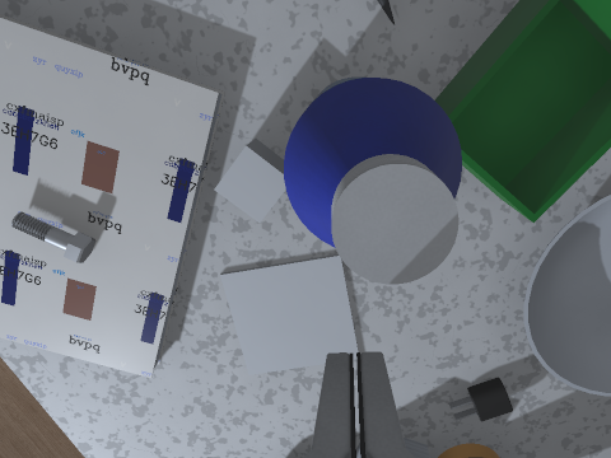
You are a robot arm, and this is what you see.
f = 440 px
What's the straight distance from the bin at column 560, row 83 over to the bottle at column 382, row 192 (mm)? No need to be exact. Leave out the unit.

246

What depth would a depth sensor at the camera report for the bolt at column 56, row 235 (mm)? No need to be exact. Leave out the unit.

302

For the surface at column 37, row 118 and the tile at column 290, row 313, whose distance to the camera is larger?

tile at column 290, row 313

